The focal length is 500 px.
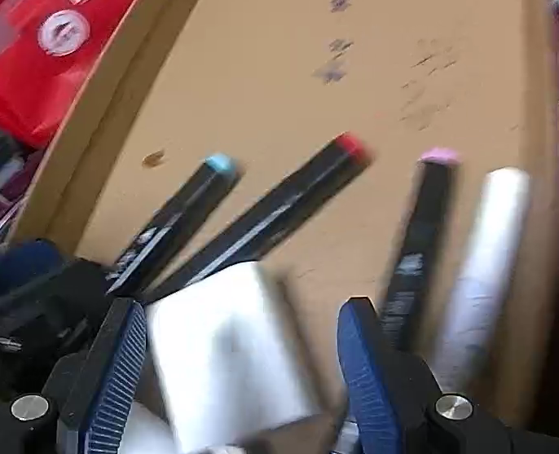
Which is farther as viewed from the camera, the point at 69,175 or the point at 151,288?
the point at 69,175

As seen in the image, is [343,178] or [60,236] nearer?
[343,178]

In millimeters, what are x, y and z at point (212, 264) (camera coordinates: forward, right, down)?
(188, -25, 14)

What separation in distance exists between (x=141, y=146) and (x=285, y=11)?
0.353ft

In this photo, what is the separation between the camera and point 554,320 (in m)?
0.16

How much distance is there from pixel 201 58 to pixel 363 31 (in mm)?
90

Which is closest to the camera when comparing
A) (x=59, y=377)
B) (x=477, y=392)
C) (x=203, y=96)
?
(x=59, y=377)

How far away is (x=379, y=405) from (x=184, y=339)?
0.09 m

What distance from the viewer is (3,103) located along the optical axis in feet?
2.41

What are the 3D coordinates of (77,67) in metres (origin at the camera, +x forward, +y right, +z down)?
(0.725, -0.320, -0.253)

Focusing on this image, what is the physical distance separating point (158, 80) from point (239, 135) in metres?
0.07

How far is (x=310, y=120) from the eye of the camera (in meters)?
0.22

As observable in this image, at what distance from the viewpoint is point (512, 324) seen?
0.14 meters

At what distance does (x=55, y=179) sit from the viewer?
0.22 m

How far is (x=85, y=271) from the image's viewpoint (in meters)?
0.15

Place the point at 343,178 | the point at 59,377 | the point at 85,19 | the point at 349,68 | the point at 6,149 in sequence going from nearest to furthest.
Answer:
1. the point at 59,377
2. the point at 343,178
3. the point at 349,68
4. the point at 85,19
5. the point at 6,149

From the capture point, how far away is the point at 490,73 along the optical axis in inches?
7.80

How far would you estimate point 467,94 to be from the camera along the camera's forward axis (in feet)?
0.65

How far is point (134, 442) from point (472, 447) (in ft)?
0.42

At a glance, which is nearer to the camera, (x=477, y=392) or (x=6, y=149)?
(x=477, y=392)

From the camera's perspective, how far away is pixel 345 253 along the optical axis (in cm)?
18.6

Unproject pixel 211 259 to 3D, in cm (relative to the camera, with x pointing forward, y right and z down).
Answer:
(18.8, -2.5, 1.2)

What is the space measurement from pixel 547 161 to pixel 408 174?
59 mm
